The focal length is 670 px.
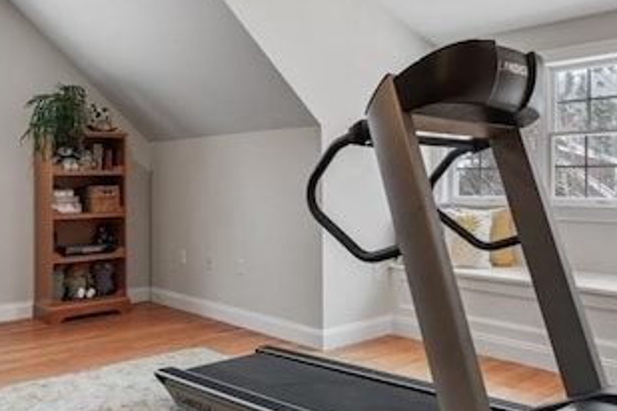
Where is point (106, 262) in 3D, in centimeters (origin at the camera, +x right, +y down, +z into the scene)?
(-165, 46, 534)

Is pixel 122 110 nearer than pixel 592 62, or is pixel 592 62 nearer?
pixel 592 62

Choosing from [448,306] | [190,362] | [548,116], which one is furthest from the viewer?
[548,116]

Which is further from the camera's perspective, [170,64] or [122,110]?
[122,110]

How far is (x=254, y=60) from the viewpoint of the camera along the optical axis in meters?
4.01

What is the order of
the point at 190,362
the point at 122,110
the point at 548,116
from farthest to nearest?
the point at 122,110 > the point at 548,116 > the point at 190,362

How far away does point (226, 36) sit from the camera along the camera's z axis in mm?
3961

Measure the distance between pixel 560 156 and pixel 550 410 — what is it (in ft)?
8.93

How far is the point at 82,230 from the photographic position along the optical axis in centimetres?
540

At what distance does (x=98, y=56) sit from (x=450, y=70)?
12.3 feet

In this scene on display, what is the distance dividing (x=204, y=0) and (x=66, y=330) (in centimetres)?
249

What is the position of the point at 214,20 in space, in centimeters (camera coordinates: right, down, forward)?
(-56, -109, 389)

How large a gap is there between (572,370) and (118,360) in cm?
257

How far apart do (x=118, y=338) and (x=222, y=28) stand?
215 centimetres

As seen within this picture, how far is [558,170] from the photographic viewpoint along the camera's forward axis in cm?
456

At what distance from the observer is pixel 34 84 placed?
16.6 feet

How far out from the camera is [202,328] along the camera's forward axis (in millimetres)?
4759

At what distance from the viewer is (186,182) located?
5375 millimetres

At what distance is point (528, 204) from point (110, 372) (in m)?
2.39

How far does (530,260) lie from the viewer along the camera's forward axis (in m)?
2.30

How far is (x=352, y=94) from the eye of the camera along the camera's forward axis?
4474mm

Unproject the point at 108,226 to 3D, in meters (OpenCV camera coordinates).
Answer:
(-1.67, 0.17, 5.45)

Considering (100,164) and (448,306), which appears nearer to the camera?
(448,306)
